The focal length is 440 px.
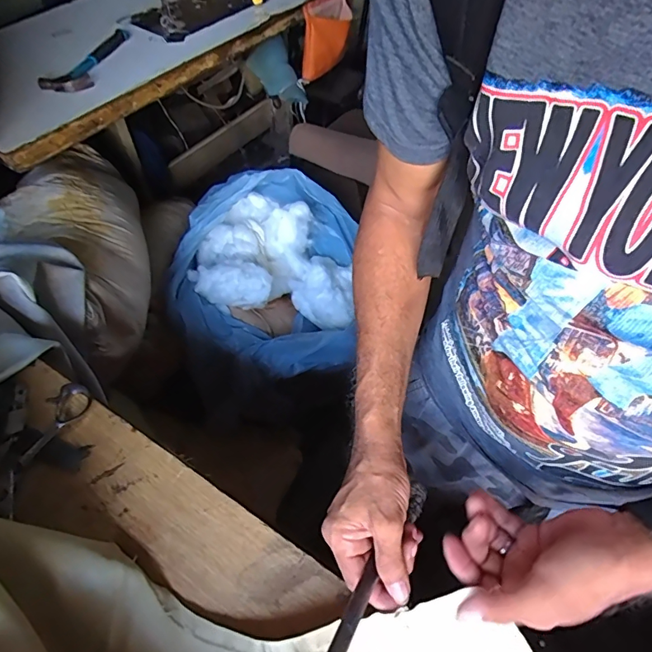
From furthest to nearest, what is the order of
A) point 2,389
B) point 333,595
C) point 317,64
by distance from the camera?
1. point 317,64
2. point 2,389
3. point 333,595

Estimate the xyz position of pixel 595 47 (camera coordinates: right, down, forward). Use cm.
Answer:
(11.2, -11.5, 18.7)

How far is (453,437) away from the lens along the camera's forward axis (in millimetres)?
501

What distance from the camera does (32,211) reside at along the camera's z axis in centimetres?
82.1

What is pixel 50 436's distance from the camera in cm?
45.8

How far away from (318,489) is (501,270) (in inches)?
44.60

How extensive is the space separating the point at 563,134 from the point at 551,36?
4.5 centimetres

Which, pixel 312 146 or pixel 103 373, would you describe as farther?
pixel 312 146

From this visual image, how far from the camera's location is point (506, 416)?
14.05 inches

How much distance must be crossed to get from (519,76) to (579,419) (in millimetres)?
219

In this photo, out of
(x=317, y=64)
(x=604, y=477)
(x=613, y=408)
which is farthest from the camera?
(x=317, y=64)

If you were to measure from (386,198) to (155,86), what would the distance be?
0.842 metres

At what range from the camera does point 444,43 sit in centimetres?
25.0

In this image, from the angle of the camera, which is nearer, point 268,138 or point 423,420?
point 423,420

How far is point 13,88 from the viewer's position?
1.021 metres

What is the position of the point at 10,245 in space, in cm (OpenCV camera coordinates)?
(-45.0, -11.4, 62.0)

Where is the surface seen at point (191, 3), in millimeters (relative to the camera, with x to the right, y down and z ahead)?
(-377, -901, 1242)

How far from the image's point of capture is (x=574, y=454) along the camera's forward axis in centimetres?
33.9

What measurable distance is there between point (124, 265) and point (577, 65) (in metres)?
0.784

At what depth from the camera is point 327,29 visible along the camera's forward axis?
1306 mm

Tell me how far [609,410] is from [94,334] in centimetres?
67.7

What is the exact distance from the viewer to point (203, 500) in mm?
431
